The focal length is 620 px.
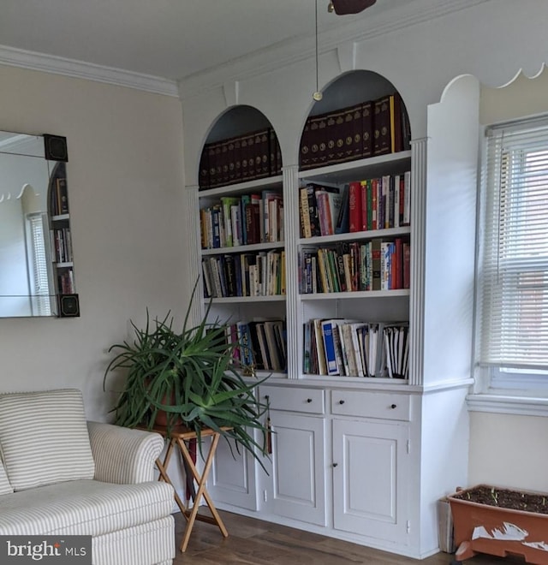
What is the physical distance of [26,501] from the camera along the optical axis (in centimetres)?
257

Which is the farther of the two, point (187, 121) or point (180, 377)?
point (187, 121)

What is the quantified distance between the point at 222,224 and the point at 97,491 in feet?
5.74

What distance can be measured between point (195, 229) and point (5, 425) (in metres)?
1.63

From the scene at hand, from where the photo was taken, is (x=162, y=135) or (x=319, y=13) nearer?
(x=319, y=13)

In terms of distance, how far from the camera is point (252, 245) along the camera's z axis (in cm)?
359

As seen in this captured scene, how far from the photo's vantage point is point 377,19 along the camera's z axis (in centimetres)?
291

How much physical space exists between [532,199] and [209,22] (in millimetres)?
1807

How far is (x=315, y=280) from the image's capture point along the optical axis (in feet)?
10.9

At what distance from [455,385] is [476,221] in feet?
2.80

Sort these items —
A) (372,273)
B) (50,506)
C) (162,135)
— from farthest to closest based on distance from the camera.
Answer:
(162,135) → (372,273) → (50,506)

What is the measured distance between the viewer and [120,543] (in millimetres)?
2596

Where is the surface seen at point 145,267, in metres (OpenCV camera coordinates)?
(-0.78, -0.09, 3.73)

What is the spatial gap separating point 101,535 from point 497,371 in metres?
2.06

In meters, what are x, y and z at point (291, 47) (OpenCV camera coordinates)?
(0.09, -1.24, 3.25)

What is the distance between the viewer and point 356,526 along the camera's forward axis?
308 cm

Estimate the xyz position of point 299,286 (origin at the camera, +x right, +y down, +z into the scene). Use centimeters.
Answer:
(14, 2, 334)

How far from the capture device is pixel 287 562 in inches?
114

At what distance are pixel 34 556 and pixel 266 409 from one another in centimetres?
139

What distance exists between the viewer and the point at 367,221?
3100mm

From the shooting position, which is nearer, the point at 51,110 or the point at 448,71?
the point at 448,71

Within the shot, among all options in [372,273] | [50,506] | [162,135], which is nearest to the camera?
[50,506]

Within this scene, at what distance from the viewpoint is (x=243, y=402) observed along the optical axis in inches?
126
